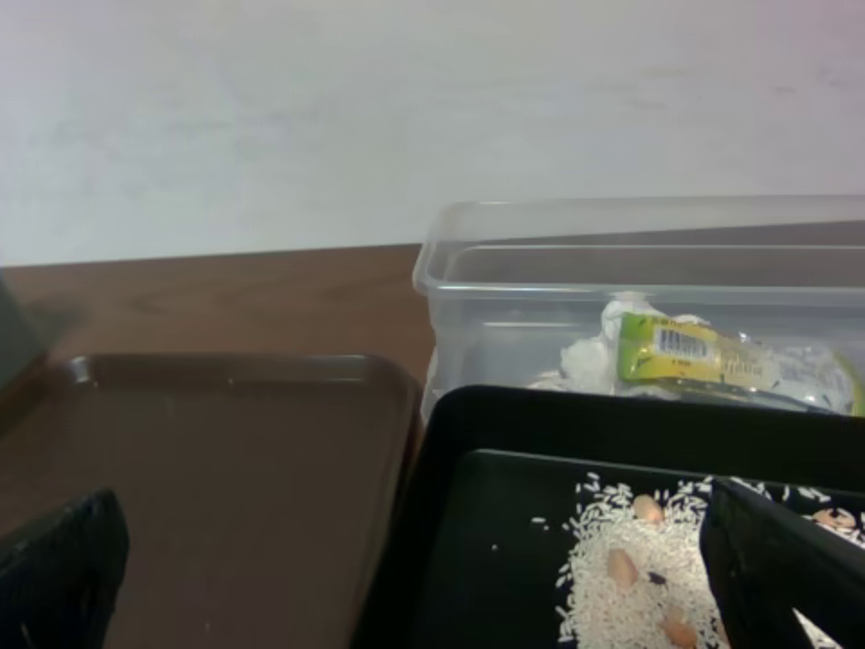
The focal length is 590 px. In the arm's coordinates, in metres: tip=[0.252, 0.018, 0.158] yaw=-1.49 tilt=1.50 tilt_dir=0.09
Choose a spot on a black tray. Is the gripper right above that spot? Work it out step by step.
Black tray: pixel (465, 594)
Going straight down, the gripper lands: below the image
Error right in the image ~ 0.008 m
Error up in the image ~ 0.108 m
Image right, in the arm's axes = (cos(yaw), sin(yaw)) = (cos(-1.49), sin(-1.49)) = (0.081, -0.997)
Image up, in the arm's axes = (-sin(yaw), cos(yaw)) = (0.997, 0.081)
Move = error right * image right + error up * image up = 0.008 * (0.081, -0.997) + 0.108 * (0.997, 0.081) = (0.108, 0.001) m
Goal = tip + move = (0.252, 0.018) + (0.108, 0.001) = (0.360, 0.019) m
Length of the move = sqrt(0.108**2 + 0.001**2) = 0.108 m
Lined up (within 0.02 m)? 0.108 >= 0.02, so no
